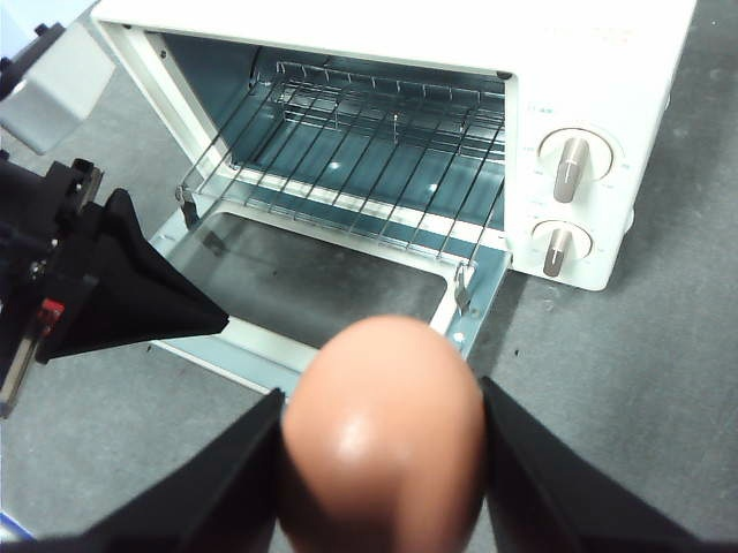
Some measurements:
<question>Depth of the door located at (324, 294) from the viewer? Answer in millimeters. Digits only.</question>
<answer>439</answer>
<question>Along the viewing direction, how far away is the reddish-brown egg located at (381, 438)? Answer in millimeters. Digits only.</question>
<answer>93</answer>
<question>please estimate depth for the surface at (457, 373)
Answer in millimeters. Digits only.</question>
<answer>103</answer>
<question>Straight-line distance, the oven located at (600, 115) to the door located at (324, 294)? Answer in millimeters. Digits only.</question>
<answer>262</answer>
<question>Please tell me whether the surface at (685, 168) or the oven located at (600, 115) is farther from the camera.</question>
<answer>surface at (685, 168)</answer>
